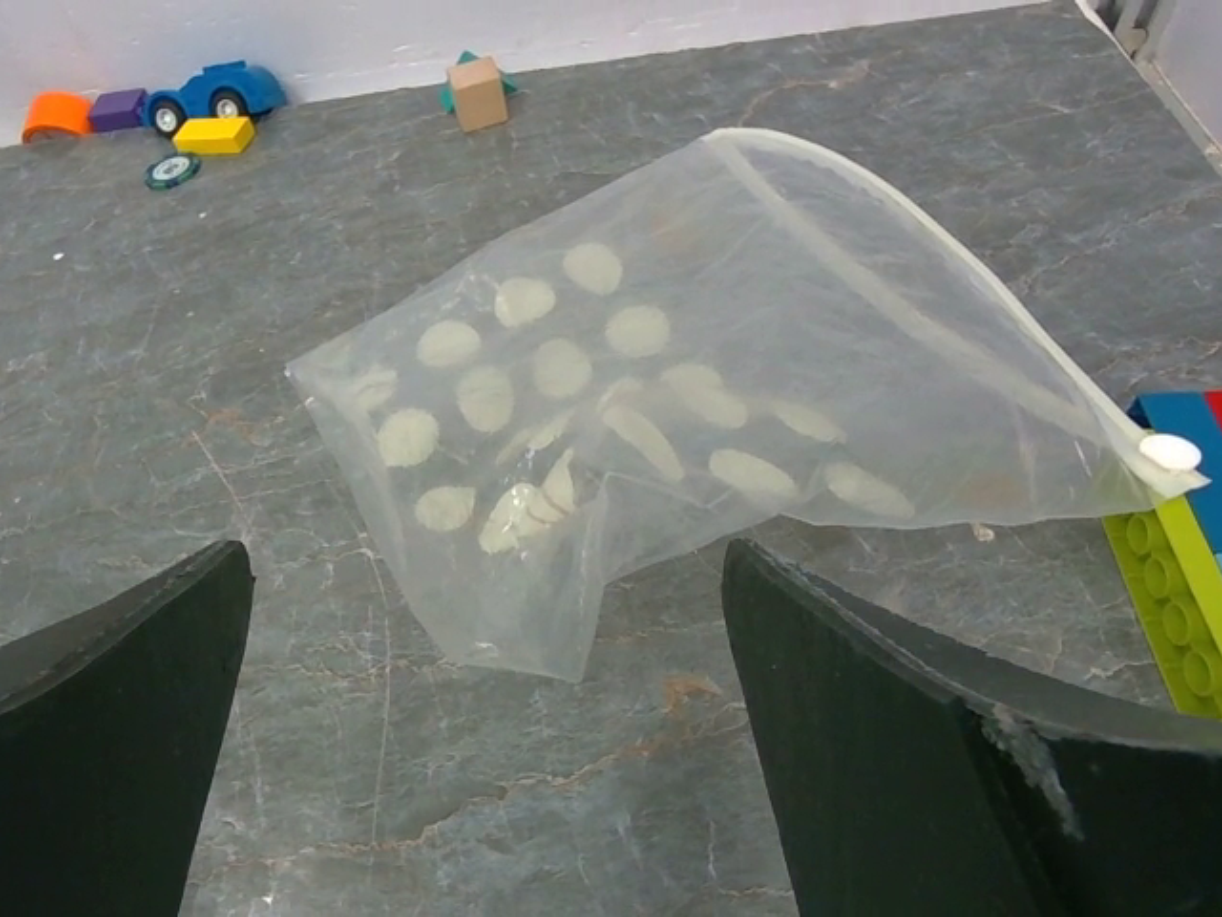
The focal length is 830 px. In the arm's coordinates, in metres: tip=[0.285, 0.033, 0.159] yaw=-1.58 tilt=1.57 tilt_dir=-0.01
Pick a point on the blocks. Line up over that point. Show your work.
Blocks: at (1217, 497)
Going straight down, the gripper lands at: (577, 803)
Gap right in the image ≈ 0.208 m
Gap up in the image ≈ 0.070 m
Image right, in the arm's axes = (cos(yaw), sin(yaw)) = (cos(-1.58), sin(-1.58)) = (-0.009, -1.000)
Image up, in the arm's axes = (-sin(yaw), cos(yaw)) = (1.000, -0.009)
Move = gap right × image right + gap up × image up = 0.208 × (-0.009, -1.000) + 0.070 × (1.000, -0.009) = (0.068, -0.209) m
Target = tip + move = (0.285, 0.033) + (0.068, -0.209) = (0.353, -0.176) m
Distance to move = √(0.068² + (-0.209)²) = 0.220 m
Already lined up (within 0.02 m)? 0.220 ≥ 0.02, so no
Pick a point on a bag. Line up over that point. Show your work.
Bag: at (644, 383)
Going straight down, the gripper lands at: (577, 803)
Gap right in the image ≈ 0.041 m
Gap up in the image ≈ 0.175 m
Image right, in the arm's axes = (cos(yaw), sin(yaw)) = (cos(-1.58), sin(-1.58)) = (-0.009, -1.000)
Image up, in the arm's axes = (-sin(yaw), cos(yaw)) = (1.000, -0.009)
Move = gap right × image right + gap up × image up = 0.041 × (-0.009, -1.000) + 0.175 × (1.000, -0.009) = (0.175, -0.043) m
Target = tip + move = (0.285, 0.033) + (0.175, -0.043) = (0.460, -0.010) m
Distance to move = √(0.175² + (-0.043)²) = 0.180 m
Already lined up (within 0.02 m)? 0.180 ≥ 0.02, so no
